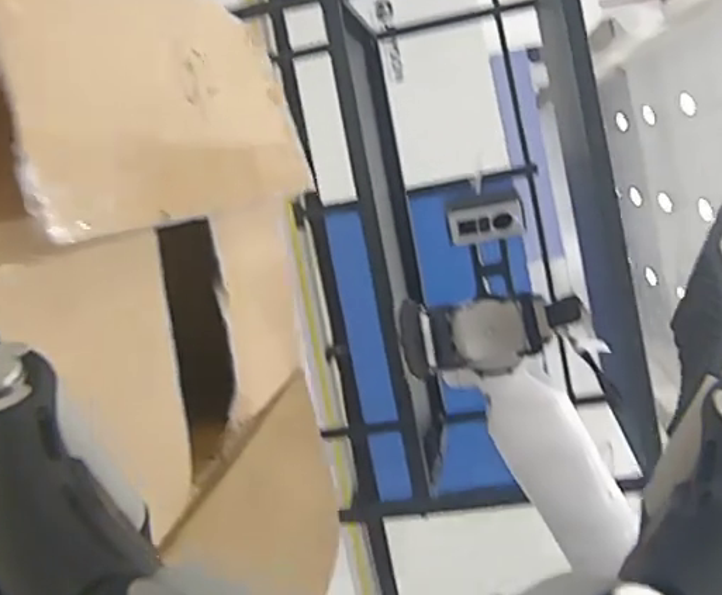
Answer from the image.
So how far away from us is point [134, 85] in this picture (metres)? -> about 0.240 m
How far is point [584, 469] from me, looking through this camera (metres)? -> about 0.628 m
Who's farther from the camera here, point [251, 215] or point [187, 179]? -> point [251, 215]
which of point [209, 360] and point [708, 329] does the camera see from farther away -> point [209, 360]
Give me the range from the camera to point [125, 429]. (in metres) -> about 0.247 m
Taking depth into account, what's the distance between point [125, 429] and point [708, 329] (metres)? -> about 0.201 m
